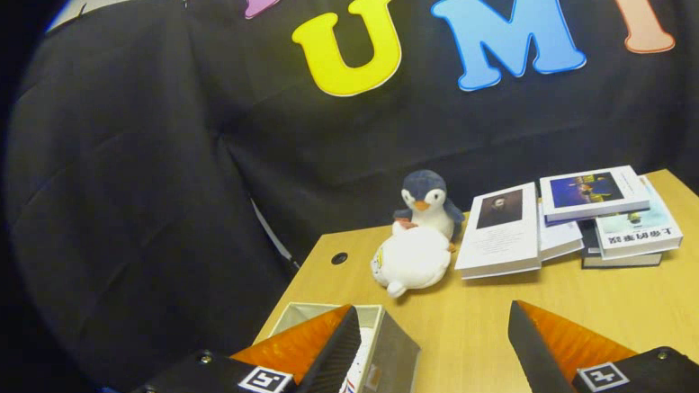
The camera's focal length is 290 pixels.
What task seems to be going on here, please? Possibly tidying items on a table
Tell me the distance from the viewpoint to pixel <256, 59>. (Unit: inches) 34.6 inches
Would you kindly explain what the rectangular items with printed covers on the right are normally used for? They are normally used for reading.
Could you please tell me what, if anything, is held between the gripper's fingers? Nothing that can be seen
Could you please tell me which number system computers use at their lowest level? Binary
